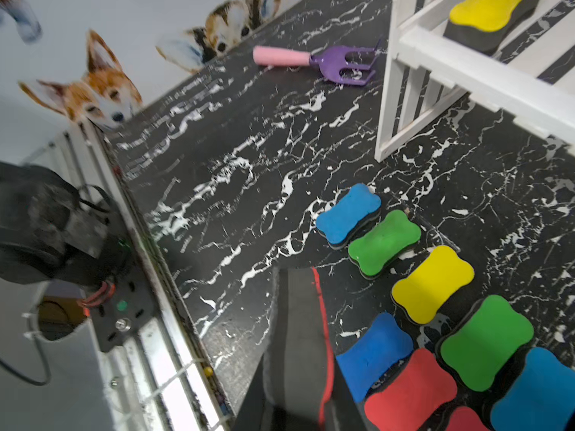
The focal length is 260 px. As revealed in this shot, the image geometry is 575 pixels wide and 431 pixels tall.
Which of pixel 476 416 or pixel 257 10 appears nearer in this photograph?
pixel 476 416

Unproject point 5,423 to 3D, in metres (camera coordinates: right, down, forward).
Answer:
(-0.296, 0.205, 0.284)

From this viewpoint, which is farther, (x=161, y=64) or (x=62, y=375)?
(x=161, y=64)

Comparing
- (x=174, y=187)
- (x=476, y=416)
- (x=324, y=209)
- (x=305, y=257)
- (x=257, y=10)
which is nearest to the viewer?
(x=476, y=416)

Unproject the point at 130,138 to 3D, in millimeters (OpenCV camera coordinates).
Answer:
(-266, -122, 453)

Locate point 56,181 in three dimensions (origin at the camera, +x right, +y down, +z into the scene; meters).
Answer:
(-0.225, -0.031, 0.263)

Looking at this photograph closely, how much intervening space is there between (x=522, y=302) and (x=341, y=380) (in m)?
0.242

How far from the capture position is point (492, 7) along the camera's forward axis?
6.68 inches

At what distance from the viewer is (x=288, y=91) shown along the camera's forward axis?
1.358 feet

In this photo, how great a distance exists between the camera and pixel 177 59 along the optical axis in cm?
54.0

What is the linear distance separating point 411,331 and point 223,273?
20.4 cm

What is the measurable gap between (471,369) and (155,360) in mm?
296

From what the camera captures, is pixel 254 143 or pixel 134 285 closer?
pixel 134 285

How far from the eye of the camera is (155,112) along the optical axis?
0.470 m

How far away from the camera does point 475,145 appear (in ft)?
0.961

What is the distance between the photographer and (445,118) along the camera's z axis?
1.045 ft

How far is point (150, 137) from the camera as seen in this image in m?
0.442

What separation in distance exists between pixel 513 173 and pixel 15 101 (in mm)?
723

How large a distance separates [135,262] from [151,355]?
0.107 m

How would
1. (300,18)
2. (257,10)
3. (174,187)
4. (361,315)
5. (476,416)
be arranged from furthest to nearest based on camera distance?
(257,10)
(300,18)
(174,187)
(361,315)
(476,416)

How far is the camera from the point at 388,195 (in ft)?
0.963

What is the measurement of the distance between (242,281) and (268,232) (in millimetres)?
60

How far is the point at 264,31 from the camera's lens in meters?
0.510
